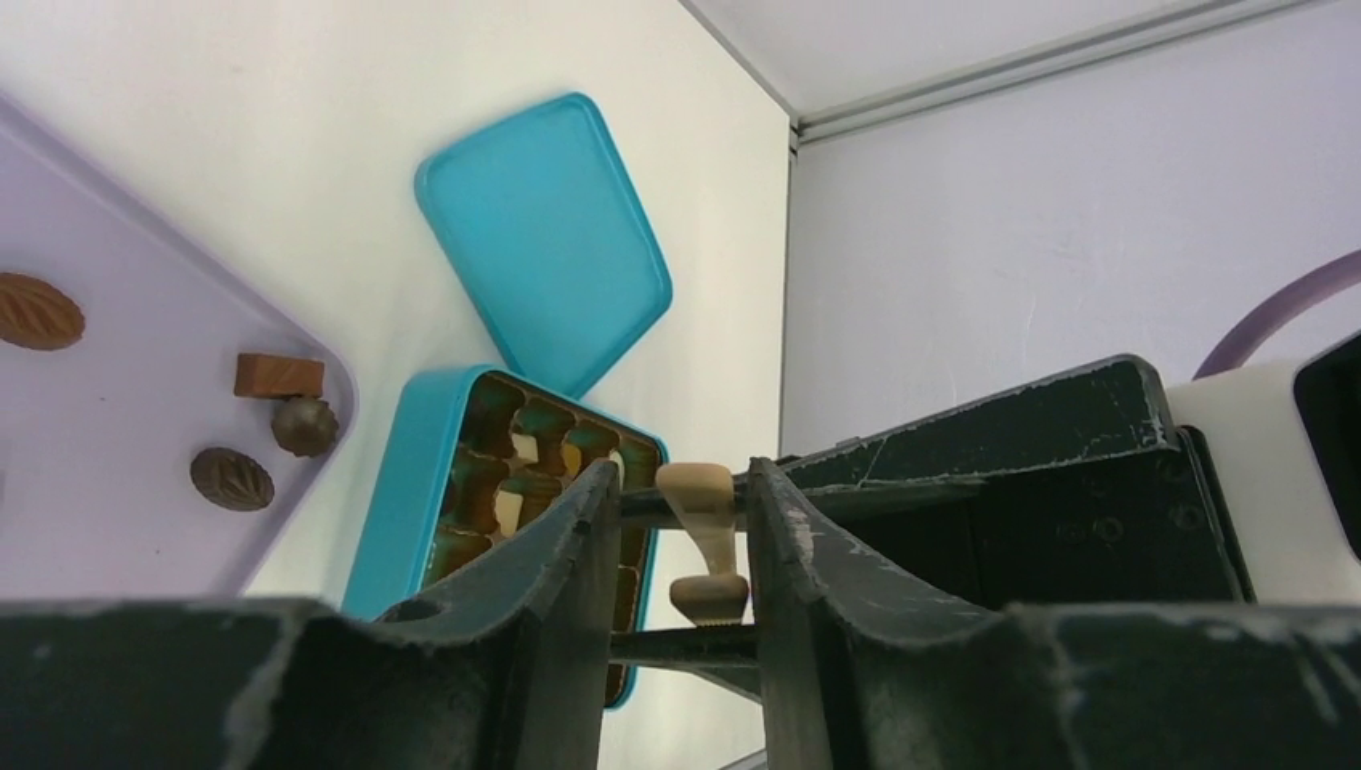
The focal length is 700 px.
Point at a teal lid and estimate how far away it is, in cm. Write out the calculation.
Position in the image: (527, 199)
Opposite edges: (493, 125), (612, 363)
Size in the image = √((612 - 493)² + (363 - 125)²) = 266 px
True size ≈ 18.7 cm
Distance from the camera = focal length × true size / size in the image = 700 × 18.7 / 266 = 49.2 cm
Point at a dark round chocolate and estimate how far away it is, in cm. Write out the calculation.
Position in the image: (228, 477)
Opposite edges: (221, 507), (242, 455)
Size in the image = √((242 - 221)² + (507 - 455)²) = 56 px
True size ≈ 2.5 cm
Distance from the camera = focal length × true size / size in the image = 700 × 2.5 / 56 = 31.2 cm
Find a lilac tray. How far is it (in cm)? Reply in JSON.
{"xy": [121, 401], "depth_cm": 28.8}
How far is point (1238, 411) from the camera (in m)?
0.147
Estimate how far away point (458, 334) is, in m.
0.429
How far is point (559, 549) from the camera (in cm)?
9.3
